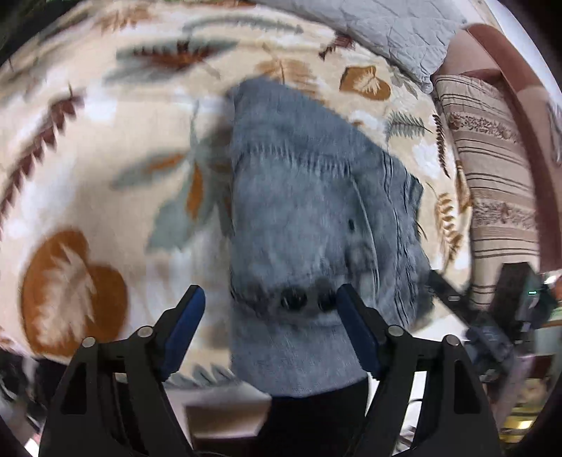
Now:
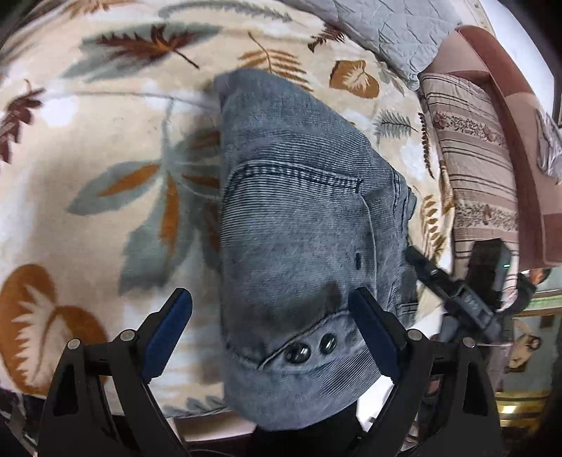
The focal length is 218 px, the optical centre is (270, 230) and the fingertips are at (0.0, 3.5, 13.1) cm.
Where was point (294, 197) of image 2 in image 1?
[288, 174]
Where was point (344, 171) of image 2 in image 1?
[333, 153]
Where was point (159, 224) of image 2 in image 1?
[185, 199]
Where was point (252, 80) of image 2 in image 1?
[256, 85]
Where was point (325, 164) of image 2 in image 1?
[315, 148]
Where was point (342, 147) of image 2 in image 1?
[332, 135]
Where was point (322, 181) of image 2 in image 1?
[311, 160]
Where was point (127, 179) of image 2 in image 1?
[159, 164]
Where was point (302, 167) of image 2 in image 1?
[293, 149]
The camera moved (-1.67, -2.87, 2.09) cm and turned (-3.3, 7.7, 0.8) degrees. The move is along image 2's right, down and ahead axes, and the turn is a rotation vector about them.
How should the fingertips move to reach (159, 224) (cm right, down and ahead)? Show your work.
Match in image 1: (185, 199)
Lens distortion: small
Without the rotation = (185, 199) rotated by (3.3, -7.7, -0.8) degrees = (147, 185)
Disparity in y = 185 - 224 = -39 px
Pixels from centre = 185 - 230 = -45 px
Depth = (focal length * move down - pixels from centre * move ahead) / disparity = (218 * (-2.87) - (-45) * 2.09) / (-39) = (-625.66 - (-94.05)) / (-39) = -531.61 / (-39) = 13.6 cm
Right of the camera ≈ -7.6 cm
Down from the camera ≈ -0.4 cm
From the fingertips = (right, down, depth) - fingertips = (-7.6, -0.4, 13.6) - (0.0, 3.5, 13.1) = (-7.6, -3.9, 0.5) cm
Would closing now pinch that exact spot? no
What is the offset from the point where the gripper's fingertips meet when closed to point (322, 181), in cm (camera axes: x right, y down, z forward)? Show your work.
Match in image 1: (311, 160)
Lens distortion: too large to triangulate
Estimated depth ≈ 11.9 cm
Right of the camera ≈ 3.0 cm
Down from the camera ≈ -2.8 cm
From the fingertips = (right, down, depth) - fingertips = (3.0, -2.8, 11.9) - (0.0, 3.5, 13.1) = (3.0, -6.3, -1.2) cm
Would closing now pinch that exact spot? no
